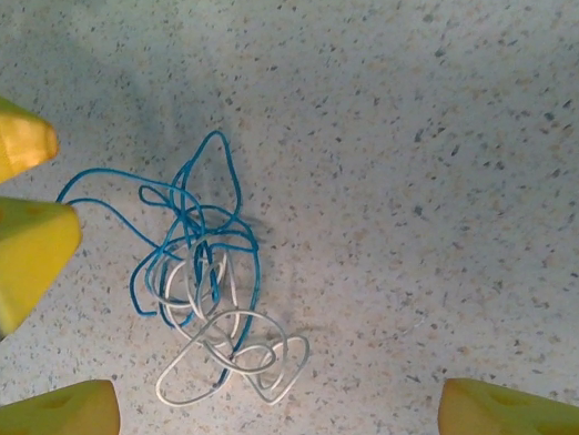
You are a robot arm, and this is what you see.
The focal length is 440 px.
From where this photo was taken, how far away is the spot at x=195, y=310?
around 21.4 centimetres
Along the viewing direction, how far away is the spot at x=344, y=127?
around 20.1 centimetres
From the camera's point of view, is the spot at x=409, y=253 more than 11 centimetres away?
yes
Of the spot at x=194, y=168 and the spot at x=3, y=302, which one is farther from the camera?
the spot at x=194, y=168
